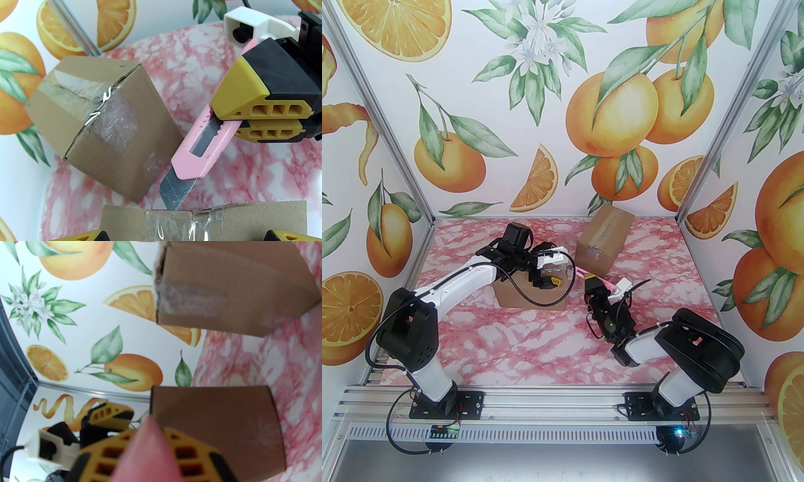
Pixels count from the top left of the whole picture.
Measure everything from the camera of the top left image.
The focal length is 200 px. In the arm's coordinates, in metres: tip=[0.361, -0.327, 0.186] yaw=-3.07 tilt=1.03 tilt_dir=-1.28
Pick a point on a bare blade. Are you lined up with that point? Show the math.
Bare blade: at (174, 193)
Going straight down, the gripper lands at: (188, 238)
Error right in the image ≈ -0.006 m
Error up in the image ≈ 0.028 m
Image right, in the arm's axes = (cos(yaw), sin(yaw)) = (cos(-3.07), sin(-3.07)) = (-0.997, -0.072)
Image up, in the arm's axes = (-sin(yaw), cos(yaw)) = (0.072, -0.997)
Move = error right × image right + error up × image up = -0.006 × (-0.997, -0.072) + 0.028 × (0.072, -0.997) = (0.008, -0.027) m
Target = tip + move = (0.361, -0.327) + (0.008, -0.027) = (0.369, -0.354) m
Distance to move = √(0.008² + (-0.027)²) = 0.028 m
Lined up (within 0.02 m)? 0.028 ≥ 0.02, so no
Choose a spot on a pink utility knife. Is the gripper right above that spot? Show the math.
Pink utility knife: at (202, 139)
Going straight down, the gripper lands at: (188, 238)
Error right in the image ≈ 0.014 m
Error up in the image ≈ 0.059 m
Image right, in the arm's axes = (cos(yaw), sin(yaw)) = (cos(-3.07), sin(-3.07)) = (-0.997, -0.072)
Image up, in the arm's axes = (-sin(yaw), cos(yaw)) = (0.072, -0.997)
Move = error right × image right + error up × image up = 0.014 × (-0.997, -0.072) + 0.059 × (0.072, -0.997) = (-0.010, -0.060) m
Target = tip + move = (0.361, -0.327) + (-0.010, -0.060) = (0.351, -0.387) m
Distance to move = √((-0.010)² + (-0.060)²) = 0.061 m
Lined up (within 0.02 m)? 0.061 ≥ 0.02, so no
